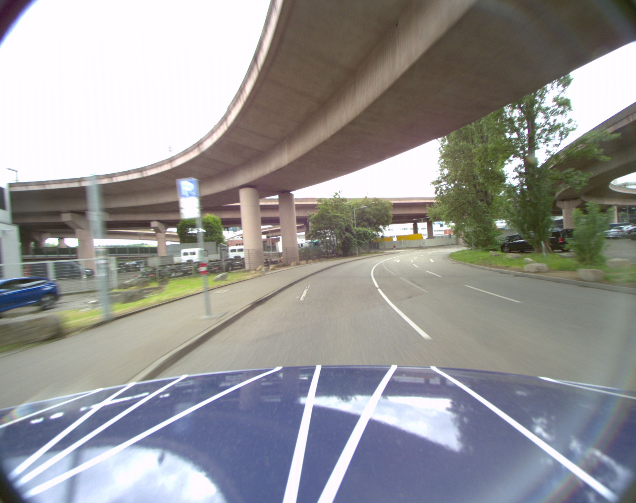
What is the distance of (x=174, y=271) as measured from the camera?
21.3 m

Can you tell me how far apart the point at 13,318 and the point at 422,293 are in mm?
14829

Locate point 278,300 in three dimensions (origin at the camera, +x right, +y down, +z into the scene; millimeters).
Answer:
(-1430, 1636, 7859)

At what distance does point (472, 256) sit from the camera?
76.1 feet

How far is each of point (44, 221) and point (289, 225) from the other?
212 feet

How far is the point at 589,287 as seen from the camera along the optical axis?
25.4 ft

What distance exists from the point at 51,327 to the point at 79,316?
6.19 m

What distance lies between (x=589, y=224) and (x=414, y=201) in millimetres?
54799

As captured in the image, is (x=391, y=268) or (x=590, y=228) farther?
(x=391, y=268)

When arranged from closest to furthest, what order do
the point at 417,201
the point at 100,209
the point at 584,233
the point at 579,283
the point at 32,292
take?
the point at 579,283 → the point at 32,292 → the point at 584,233 → the point at 100,209 → the point at 417,201

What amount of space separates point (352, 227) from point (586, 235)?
30166 mm

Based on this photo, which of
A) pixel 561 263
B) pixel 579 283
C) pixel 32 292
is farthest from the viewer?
pixel 561 263

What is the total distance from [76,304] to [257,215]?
1473 centimetres

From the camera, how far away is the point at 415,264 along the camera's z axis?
2097 centimetres

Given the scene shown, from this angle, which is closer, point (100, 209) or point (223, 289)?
point (223, 289)

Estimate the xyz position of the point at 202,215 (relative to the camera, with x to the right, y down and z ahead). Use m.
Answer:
(-29.81, -9.71, 57.01)

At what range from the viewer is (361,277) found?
13147 mm

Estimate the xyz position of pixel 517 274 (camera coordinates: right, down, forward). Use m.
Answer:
(10.15, 1.03, 11.44)

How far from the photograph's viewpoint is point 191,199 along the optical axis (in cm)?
505

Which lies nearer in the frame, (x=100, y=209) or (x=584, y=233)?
(x=584, y=233)

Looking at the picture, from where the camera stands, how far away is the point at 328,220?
35.8 meters

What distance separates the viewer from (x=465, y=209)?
3169 cm

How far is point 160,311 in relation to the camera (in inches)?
259
